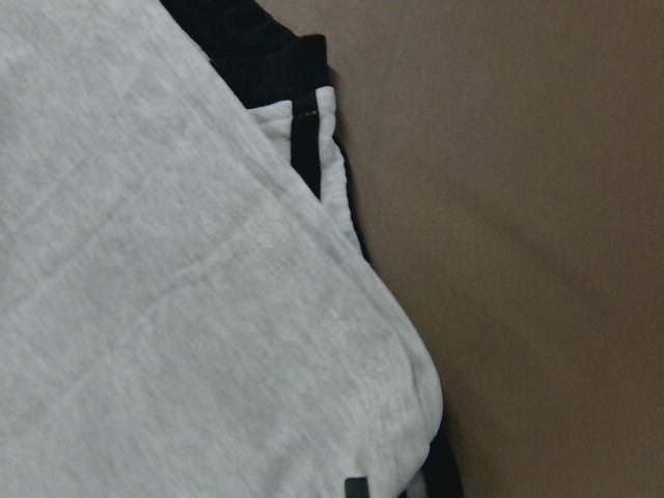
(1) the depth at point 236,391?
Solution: 169mm
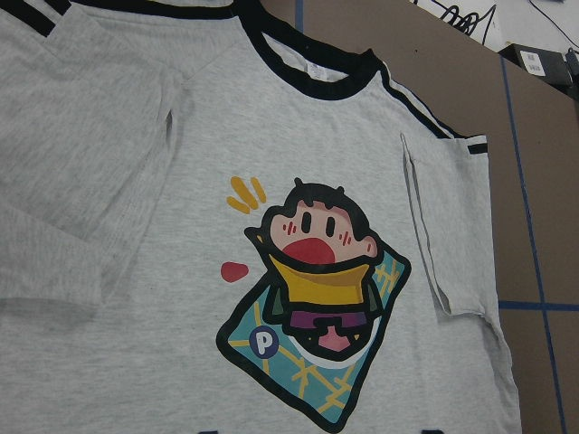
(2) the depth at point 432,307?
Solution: 444mm
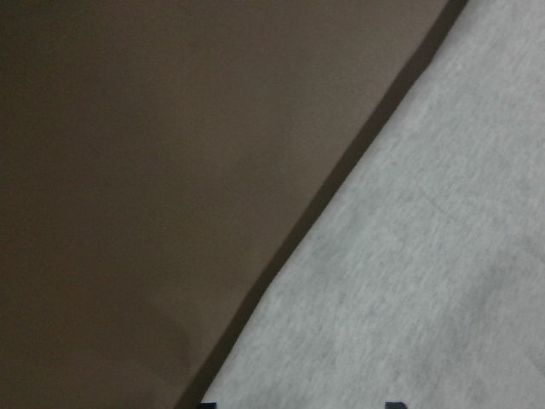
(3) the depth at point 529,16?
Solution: 224mm
